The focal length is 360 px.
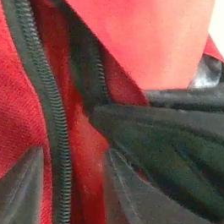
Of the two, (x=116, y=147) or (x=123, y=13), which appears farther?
(x=123, y=13)

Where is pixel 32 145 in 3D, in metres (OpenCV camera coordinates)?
(-0.031, 0.013, 0.140)

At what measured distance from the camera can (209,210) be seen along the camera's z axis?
12.4cm

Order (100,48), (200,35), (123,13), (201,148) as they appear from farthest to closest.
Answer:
1. (200,35)
2. (123,13)
3. (100,48)
4. (201,148)

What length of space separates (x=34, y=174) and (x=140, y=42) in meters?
0.108

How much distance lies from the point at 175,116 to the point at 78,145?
0.049 metres

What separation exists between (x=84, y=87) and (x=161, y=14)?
0.087 metres

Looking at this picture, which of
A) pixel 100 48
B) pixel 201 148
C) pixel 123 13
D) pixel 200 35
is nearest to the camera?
pixel 201 148

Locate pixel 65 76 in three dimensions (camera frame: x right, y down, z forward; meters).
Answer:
(-0.019, -0.014, 0.145)

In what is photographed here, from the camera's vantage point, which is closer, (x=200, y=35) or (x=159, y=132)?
(x=159, y=132)

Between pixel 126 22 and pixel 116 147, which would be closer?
pixel 116 147

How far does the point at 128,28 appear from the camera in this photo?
189 millimetres

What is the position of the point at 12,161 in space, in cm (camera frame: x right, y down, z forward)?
(-3.9, 1.9, 13.9)

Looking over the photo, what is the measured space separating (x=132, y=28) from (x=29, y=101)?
0.082 meters

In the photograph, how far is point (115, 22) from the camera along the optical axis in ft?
0.597

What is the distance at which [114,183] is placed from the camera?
10.7 centimetres

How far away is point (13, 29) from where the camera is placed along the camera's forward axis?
0.397 feet

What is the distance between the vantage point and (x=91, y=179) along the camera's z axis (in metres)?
0.160

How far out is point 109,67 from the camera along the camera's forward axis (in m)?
0.140

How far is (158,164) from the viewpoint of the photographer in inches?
5.10

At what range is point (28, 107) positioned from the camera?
133 mm

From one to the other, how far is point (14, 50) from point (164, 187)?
0.071 metres

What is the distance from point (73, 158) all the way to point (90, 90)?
0.103ft
